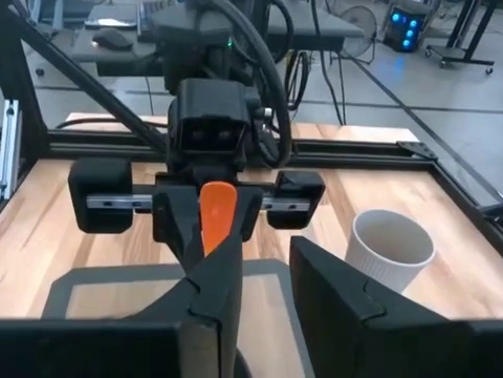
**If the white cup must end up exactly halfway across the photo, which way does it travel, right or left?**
left

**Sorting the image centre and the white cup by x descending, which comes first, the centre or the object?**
the object

